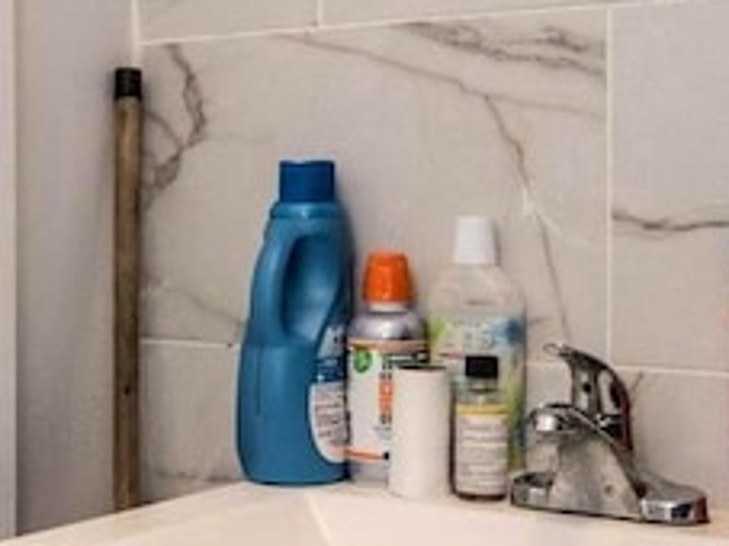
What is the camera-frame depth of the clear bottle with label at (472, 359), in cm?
125.3
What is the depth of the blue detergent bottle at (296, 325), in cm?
132.6
